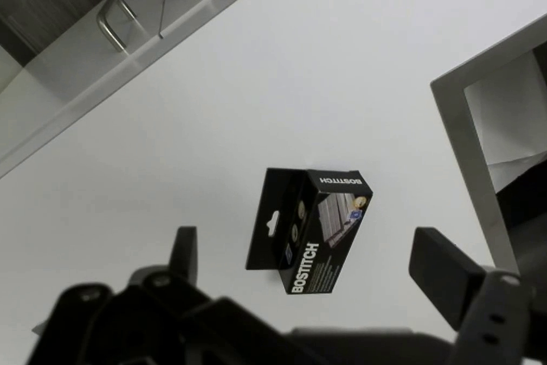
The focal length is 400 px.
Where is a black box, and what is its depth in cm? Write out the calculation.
Pixel: (303, 237)
Edge pixels: (256, 217), (353, 239)
Apparent size = √((353 − 256)² + (239 − 217)²) = 99 px
True size ≈ 7.7 cm
Distance = focal length × true size / apparent size = 400 × 7.7 / 99 = 31.1 cm
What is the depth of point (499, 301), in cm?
9.8
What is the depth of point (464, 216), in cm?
34.9
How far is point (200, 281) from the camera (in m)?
0.363
